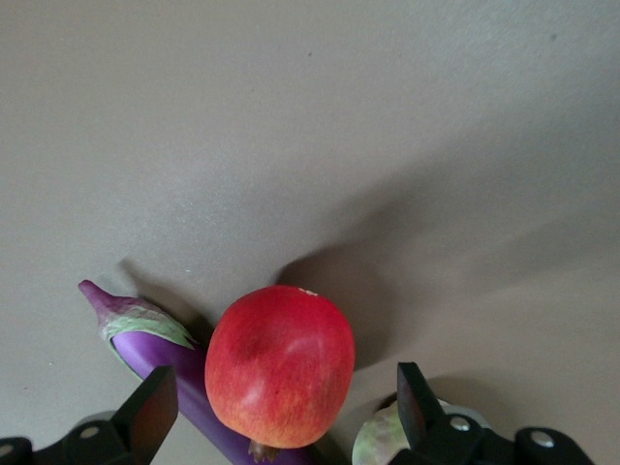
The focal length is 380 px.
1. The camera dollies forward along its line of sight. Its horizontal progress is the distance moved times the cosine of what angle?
69°
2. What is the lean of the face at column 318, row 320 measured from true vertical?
21°
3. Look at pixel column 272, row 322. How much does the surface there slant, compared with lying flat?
55°
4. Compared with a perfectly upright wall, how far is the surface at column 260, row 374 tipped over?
60°
